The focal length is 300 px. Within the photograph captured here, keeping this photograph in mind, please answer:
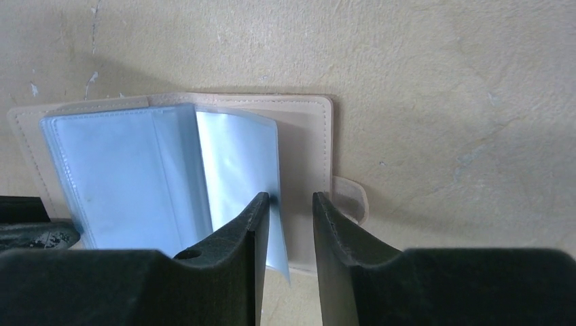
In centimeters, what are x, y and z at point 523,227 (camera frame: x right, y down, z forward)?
(10.7, 2.8, 13.6)

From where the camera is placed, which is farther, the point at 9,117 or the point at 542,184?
the point at 9,117

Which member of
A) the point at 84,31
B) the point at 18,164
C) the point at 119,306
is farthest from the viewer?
the point at 18,164

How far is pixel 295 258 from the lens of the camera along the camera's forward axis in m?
0.182

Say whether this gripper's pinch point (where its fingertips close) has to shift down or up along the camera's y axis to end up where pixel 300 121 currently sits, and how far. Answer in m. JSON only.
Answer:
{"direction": "up", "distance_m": 0.038}

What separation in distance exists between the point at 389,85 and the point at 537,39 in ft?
0.178

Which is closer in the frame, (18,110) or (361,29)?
(361,29)

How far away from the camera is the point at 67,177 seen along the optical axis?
0.144m

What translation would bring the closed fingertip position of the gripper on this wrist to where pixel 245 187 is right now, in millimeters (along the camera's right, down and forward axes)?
(-26, -4, 19)

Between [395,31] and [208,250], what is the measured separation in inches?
4.34

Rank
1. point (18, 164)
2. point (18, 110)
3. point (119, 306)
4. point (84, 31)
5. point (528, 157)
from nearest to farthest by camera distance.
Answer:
1. point (119, 306)
2. point (528, 157)
3. point (84, 31)
4. point (18, 110)
5. point (18, 164)

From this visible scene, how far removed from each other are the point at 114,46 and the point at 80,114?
4.9 centimetres

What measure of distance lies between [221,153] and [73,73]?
4.19 inches

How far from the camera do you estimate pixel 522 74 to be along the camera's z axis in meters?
0.114

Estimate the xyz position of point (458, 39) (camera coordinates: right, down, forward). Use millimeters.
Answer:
(65, -51, 116)

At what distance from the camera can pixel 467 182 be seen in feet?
0.444

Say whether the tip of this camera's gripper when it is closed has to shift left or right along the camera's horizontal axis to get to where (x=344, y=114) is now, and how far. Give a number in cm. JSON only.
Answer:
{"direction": "right", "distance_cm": 2.6}

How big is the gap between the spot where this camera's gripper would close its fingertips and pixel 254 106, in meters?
0.050

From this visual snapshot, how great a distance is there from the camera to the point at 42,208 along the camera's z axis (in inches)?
6.14

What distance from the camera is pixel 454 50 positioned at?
118 mm

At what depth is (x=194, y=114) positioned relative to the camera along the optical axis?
15.9cm

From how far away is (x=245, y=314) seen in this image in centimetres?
7.6

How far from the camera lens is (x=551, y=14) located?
105 mm

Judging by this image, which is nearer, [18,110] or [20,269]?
[20,269]

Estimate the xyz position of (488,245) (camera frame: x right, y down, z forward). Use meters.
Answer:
(0.096, 0.038, 0.144)

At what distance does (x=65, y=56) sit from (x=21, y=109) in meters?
0.065

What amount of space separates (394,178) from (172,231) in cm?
12.6
